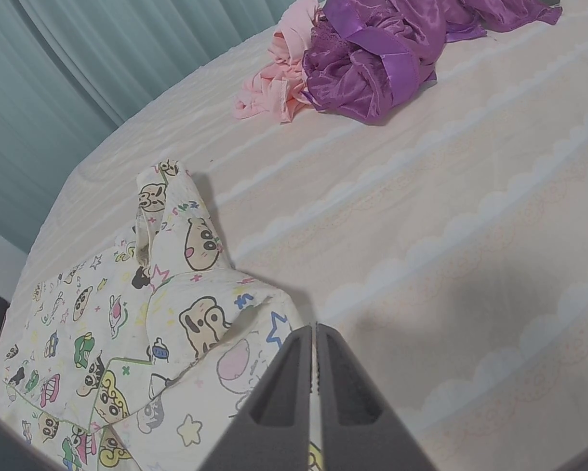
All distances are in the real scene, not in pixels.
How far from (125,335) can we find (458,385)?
0.27m

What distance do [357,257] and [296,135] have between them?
16.8cm

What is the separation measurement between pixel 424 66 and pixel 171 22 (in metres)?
1.36

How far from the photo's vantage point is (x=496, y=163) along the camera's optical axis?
144mm

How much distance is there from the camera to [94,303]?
27.2 centimetres

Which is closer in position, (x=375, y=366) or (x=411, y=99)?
(x=375, y=366)

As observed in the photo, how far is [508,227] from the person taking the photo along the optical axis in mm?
123

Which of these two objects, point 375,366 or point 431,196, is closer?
point 375,366

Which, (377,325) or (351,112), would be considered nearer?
(377,325)

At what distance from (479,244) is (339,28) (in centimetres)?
28.2

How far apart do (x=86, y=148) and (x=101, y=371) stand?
1650mm

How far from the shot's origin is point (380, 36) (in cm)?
19.6

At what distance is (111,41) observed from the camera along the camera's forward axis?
2.838 feet

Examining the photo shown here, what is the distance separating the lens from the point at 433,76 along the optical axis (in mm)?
210

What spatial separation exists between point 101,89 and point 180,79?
45.9 cm

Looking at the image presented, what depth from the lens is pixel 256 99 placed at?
0.33 meters

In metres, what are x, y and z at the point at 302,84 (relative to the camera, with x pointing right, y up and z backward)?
(0.009, 0.187, -0.275)

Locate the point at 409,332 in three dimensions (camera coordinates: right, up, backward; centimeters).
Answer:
(6.3, -5.5, -12.6)

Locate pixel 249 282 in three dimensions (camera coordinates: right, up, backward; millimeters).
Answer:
(-28, -30, -156)

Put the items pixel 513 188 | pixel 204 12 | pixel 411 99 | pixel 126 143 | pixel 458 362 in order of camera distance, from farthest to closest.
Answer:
pixel 204 12, pixel 126 143, pixel 411 99, pixel 513 188, pixel 458 362

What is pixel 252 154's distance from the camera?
0.925 ft

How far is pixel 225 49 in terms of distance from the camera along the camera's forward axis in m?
1.09

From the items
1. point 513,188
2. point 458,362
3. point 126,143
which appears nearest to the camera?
point 458,362
